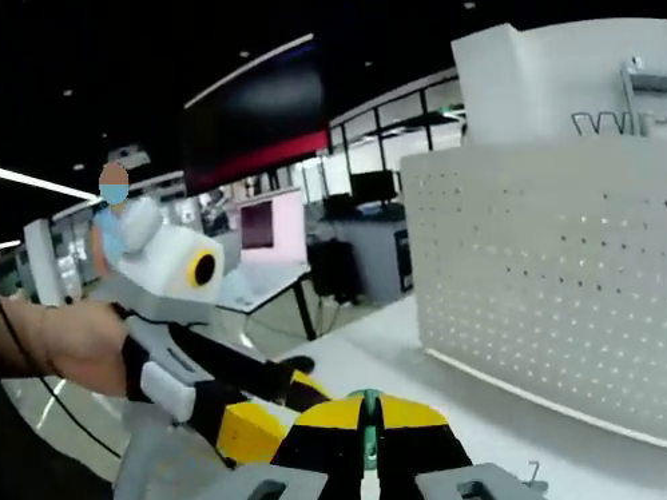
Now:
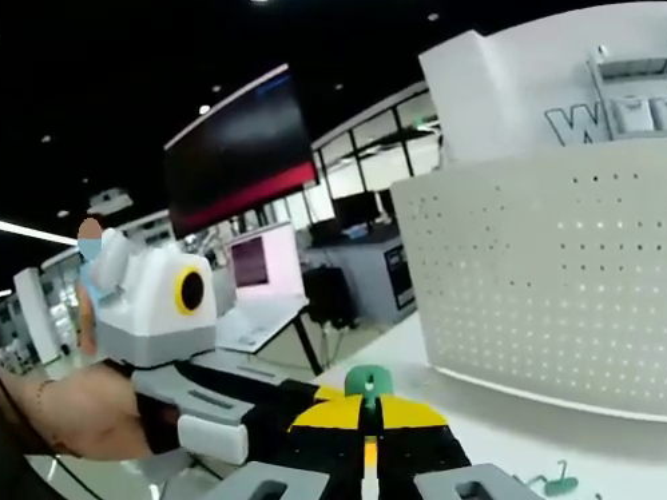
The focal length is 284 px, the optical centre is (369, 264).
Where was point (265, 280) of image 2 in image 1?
[270, 243]
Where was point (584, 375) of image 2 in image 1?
[572, 377]
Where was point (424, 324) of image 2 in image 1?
[418, 302]
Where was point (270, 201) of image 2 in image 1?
[283, 166]
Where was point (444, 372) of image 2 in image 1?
[432, 353]
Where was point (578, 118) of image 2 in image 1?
[604, 125]
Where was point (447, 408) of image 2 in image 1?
[431, 390]
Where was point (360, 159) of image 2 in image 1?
[382, 138]
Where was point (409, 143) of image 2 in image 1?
[433, 128]
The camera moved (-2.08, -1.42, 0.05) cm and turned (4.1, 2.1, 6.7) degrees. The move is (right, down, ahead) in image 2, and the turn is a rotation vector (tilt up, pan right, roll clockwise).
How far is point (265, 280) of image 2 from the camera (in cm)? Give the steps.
Match in image 1: (270, 243)
Lens distortion: small
Corrected for the turn = (270, 243) rotated by (-4.1, -2.1, -6.7) degrees = (258, 276)
Parallax in x = 258 - 265 = -7 px, too small to triangulate
Depth: about 86.5 cm
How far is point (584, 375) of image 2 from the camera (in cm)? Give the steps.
Match in image 1: (572, 377)
Lens distortion: too large to triangulate
Depth: about 29.3 cm
